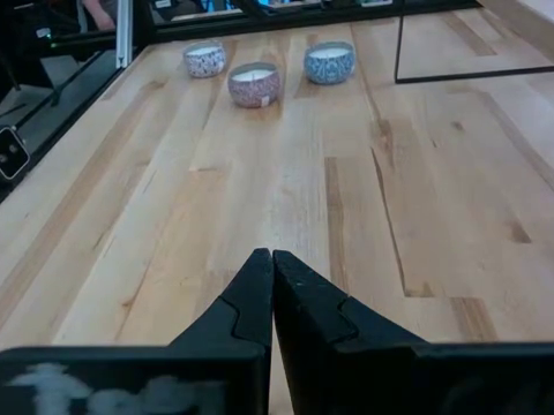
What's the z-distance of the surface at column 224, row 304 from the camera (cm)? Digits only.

7.2

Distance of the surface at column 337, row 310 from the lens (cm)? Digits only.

7.1

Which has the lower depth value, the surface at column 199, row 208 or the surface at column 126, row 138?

surface at column 199, row 208

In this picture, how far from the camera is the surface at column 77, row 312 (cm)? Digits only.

24.7

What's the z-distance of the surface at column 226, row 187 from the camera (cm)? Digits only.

34.0

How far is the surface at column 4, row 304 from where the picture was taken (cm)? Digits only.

25.7

